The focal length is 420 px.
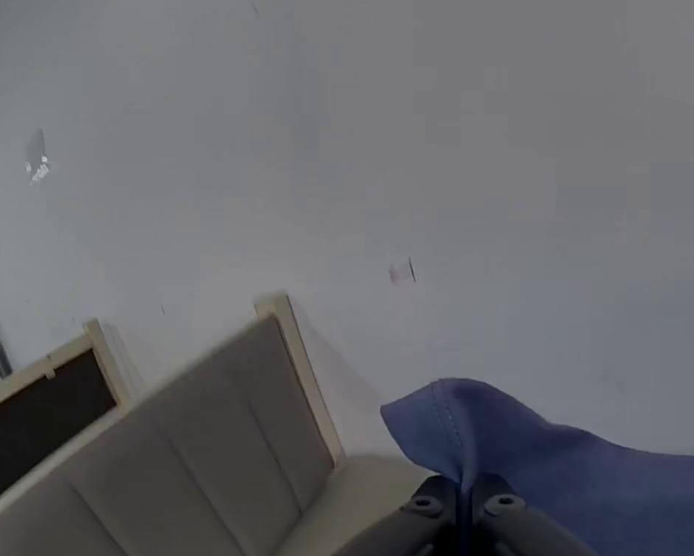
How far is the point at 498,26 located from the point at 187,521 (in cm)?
83.1

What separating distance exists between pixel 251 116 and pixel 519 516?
31.23 inches

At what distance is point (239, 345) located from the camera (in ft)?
2.378

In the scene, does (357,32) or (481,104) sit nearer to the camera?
(481,104)

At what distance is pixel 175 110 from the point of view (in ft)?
2.792

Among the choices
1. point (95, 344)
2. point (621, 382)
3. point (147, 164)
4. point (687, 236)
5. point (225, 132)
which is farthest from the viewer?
point (95, 344)

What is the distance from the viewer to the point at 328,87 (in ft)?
2.153

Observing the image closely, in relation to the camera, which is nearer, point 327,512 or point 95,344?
point 327,512

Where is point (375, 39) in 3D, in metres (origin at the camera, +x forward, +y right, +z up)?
(0.591, 0.024, 0.367)

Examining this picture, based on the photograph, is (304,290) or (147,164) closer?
(304,290)

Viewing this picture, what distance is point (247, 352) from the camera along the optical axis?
72.5 centimetres

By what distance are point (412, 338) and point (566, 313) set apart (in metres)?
0.269

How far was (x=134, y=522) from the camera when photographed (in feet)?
1.561

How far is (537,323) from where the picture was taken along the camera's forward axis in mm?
601

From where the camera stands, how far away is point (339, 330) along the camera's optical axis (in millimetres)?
801

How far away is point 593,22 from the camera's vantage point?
42.5 centimetres

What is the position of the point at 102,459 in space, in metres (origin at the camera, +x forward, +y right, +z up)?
(0.472, -0.334, -0.221)

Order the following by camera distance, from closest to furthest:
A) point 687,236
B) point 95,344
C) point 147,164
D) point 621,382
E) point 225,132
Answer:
point 687,236
point 621,382
point 225,132
point 147,164
point 95,344

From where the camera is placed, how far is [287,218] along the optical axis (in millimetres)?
780

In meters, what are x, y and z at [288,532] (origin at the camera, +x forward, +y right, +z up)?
(0.695, -0.133, -0.462)

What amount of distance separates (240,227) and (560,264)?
0.605 meters

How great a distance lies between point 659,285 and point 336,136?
0.555 meters

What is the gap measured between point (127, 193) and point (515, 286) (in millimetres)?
967
